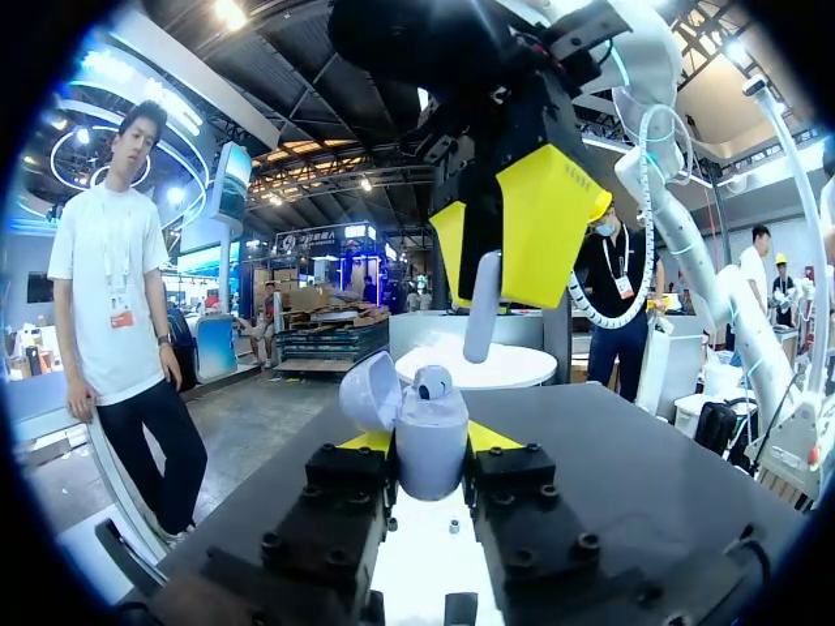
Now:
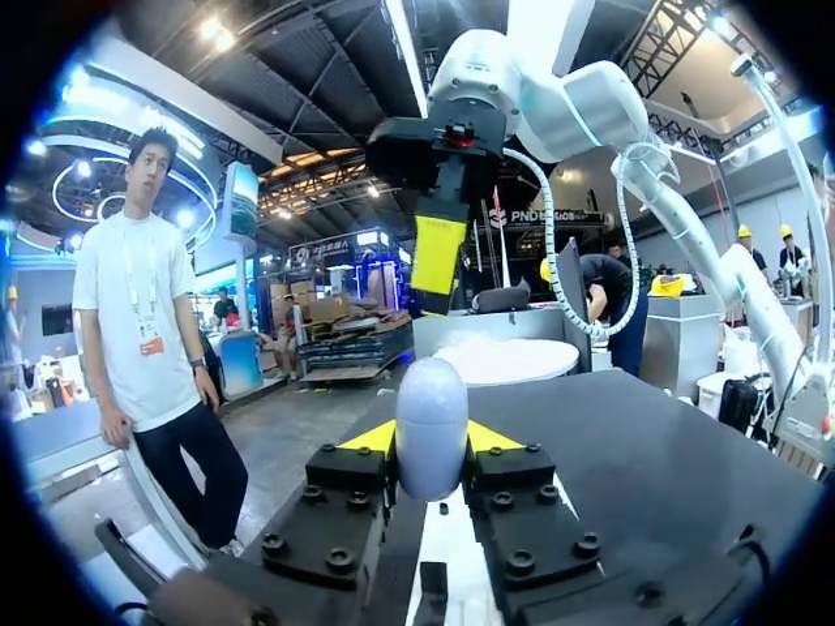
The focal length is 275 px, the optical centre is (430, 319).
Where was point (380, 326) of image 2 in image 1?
[358, 320]
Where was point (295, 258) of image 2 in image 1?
[281, 245]
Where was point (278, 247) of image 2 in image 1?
[265, 232]
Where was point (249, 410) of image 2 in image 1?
[221, 394]
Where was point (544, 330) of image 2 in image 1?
[524, 337]
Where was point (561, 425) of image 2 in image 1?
[534, 437]
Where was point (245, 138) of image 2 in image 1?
[244, 120]
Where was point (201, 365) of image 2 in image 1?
[166, 342]
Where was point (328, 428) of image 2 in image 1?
[295, 418]
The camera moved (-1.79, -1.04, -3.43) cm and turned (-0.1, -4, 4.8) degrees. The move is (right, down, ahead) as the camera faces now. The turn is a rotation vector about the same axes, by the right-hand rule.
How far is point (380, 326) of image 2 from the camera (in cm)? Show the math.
In image 1: (358, 320)
Lens distortion: small
With the camera's turn undone = (358, 320) rotated by (0.1, 4, -4.8) degrees = (378, 325)
Parallax in x = 378 - 380 = -2 px, too small to triangulate
Depth by eye ≈ 302.7 cm
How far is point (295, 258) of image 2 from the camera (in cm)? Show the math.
In image 1: (281, 245)
Lens distortion: too large to triangulate
Depth by eye ≈ 534.2 cm
